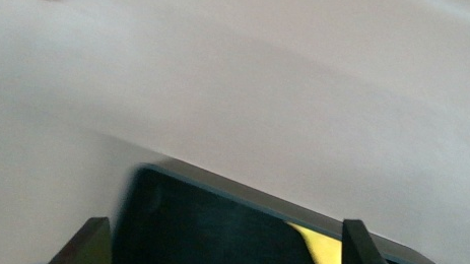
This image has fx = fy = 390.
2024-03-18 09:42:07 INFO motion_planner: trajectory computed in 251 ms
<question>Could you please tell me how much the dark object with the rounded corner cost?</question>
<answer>Sorry, the photo can't show that.</answer>
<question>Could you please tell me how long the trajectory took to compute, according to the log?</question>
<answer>251 ms</answer>
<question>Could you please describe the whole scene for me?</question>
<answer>Most of the view is a plain, pale whitish-grey surface, slightly blurred. At the bottom is part of a dark, container-like object with a rounded corner and a light rim, with something yellow partly visible at it. Two dark gripper tips poke in at the bottom edge.</answer>
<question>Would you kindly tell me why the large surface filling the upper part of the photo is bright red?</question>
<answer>It isn't red, as that surface is a pale whitish grey.</answer>
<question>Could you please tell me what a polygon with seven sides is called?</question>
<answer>A polygon with seven sides is called a heptagon.</answer>
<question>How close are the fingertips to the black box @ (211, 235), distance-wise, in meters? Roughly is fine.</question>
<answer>0.27 metres.</answer>
